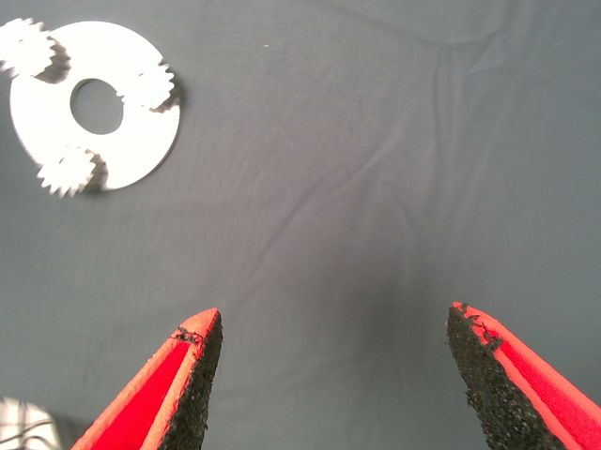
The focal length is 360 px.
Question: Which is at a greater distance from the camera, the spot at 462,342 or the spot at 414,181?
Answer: the spot at 414,181

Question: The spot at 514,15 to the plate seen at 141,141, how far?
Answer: roughly 369 mm

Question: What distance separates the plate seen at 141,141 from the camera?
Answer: roughly 320 mm

